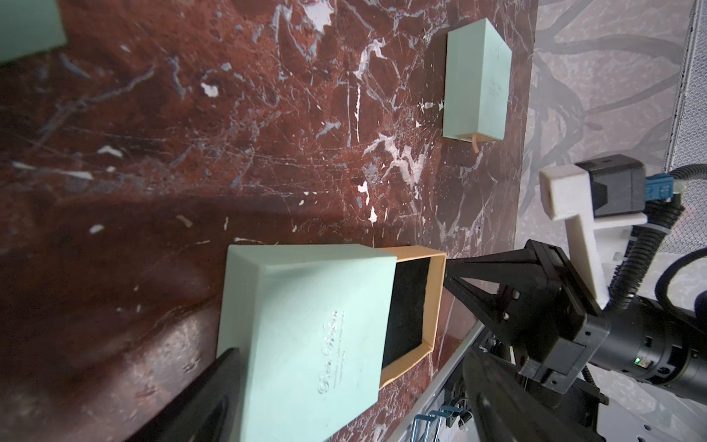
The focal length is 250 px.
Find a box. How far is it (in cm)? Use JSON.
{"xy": [305, 306], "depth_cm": 11.0}
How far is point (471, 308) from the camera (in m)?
0.221
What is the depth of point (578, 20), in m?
0.494
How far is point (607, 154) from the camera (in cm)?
49.7
